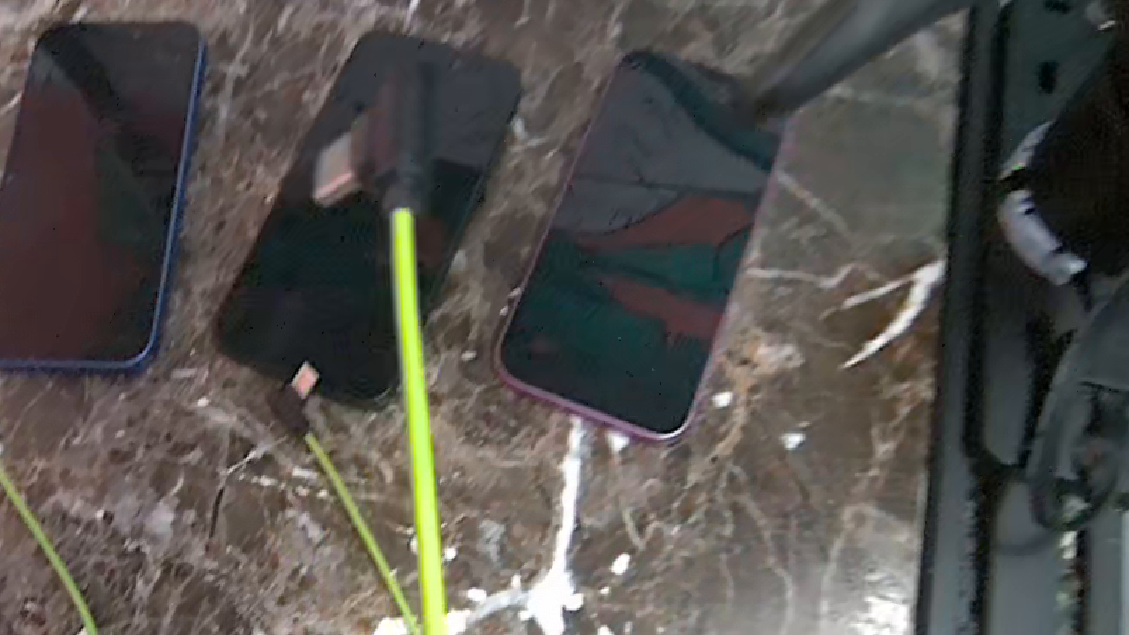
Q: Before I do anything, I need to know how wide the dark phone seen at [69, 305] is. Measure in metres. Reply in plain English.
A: In reality, the dark phone seen at [69, 305] is 0.073 m wide.
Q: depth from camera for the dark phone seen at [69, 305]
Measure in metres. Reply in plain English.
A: In this image, the depth of the dark phone seen at [69, 305] is roughly 0.344 m.
